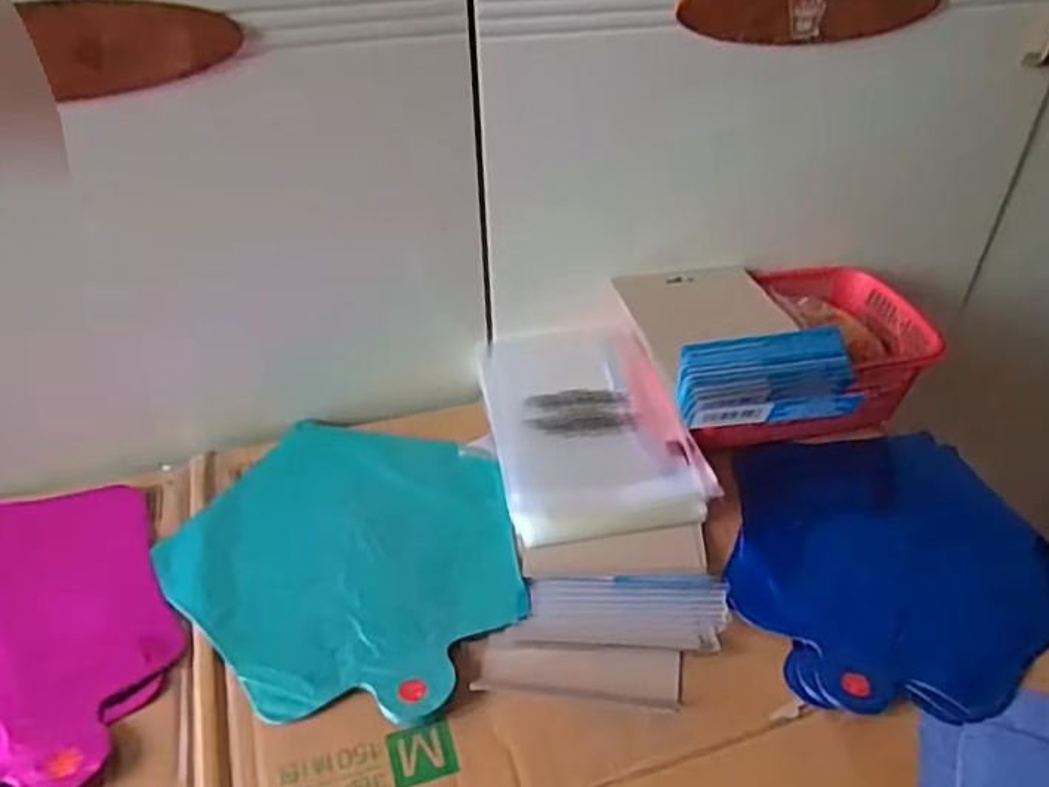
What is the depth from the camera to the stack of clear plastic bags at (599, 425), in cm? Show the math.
Edge pixels: (572, 329), (615, 536)
Physical size parallel to the image plane ≈ 15.6 cm
Size in pixels = √((615 − 572)² + (536 − 329)²) = 211 px
Focal length ≈ 850 px
Depth = focal length × physical size / size in pixels = 850 × 15.6 / 211 = 62.8 cm
